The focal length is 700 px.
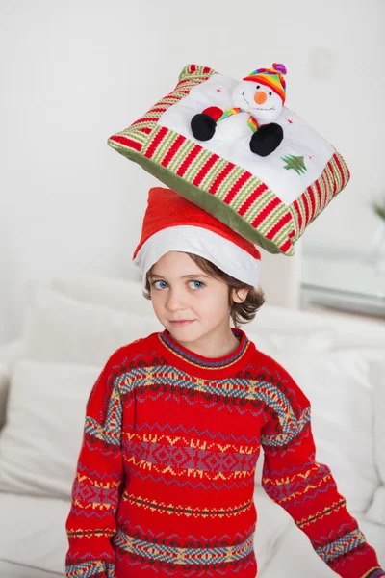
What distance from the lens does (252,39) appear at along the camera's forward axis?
2.91 metres

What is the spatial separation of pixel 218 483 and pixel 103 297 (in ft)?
3.70

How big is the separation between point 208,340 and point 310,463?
27 centimetres

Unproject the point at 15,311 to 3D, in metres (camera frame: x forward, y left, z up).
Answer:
(2.85, 0.72, -0.09)

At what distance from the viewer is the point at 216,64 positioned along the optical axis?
2986 millimetres

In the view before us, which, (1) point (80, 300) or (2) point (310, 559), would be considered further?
(1) point (80, 300)

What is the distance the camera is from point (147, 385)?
113cm

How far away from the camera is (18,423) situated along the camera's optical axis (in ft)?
5.96

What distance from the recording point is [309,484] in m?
1.17

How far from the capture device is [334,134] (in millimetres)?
2863

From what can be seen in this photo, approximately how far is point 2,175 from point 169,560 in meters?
1.90

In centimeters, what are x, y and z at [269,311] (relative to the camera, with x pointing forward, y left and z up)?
(198, -22, -6)

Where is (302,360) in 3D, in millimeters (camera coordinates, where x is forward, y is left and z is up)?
(1735, -274, -178)

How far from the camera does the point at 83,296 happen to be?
220cm

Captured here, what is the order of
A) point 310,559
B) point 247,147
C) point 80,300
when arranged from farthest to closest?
point 80,300, point 310,559, point 247,147

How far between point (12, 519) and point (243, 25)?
2.17 metres

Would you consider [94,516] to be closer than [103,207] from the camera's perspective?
Yes

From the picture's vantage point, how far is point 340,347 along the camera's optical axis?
6.17 ft

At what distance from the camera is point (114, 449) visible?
113cm

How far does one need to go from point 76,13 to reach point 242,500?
218 centimetres

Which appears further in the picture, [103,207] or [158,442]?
[103,207]

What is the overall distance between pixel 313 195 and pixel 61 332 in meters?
1.17

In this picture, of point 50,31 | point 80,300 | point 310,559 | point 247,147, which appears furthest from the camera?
point 50,31
